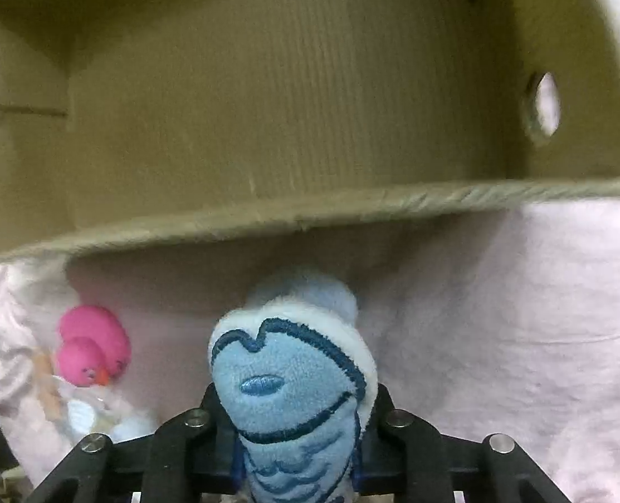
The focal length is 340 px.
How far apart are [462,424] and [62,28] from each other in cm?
33.1

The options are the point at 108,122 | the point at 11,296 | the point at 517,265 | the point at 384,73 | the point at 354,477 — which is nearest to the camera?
the point at 354,477

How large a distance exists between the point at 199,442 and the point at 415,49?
16.5cm

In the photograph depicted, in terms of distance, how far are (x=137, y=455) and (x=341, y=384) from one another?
52 mm

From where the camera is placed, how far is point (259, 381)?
6.8 centimetres

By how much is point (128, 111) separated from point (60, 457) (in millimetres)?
246

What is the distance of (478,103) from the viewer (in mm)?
126

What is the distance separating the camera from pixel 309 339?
0.07m

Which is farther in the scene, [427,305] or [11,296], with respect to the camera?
[11,296]

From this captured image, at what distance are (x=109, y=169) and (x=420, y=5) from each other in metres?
0.20

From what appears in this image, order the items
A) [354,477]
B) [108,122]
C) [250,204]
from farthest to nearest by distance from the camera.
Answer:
1. [108,122]
2. [250,204]
3. [354,477]

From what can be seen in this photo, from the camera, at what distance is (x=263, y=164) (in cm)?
15.3

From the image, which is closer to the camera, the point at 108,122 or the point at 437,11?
the point at 437,11

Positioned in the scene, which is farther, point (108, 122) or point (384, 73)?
point (108, 122)

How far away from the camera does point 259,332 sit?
2.81 inches

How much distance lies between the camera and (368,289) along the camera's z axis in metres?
0.13

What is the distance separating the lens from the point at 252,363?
70mm

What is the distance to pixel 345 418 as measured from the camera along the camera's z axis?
0.07 meters

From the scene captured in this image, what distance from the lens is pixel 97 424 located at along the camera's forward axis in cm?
15.2

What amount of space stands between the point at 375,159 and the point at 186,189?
94 mm

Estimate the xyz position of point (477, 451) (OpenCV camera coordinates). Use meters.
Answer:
(0.041, 0.047, 0.065)

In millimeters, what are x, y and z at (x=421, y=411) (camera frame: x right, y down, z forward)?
(42, 59, 113)

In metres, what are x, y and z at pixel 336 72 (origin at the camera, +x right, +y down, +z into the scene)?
(0.013, -0.081, 0.140)
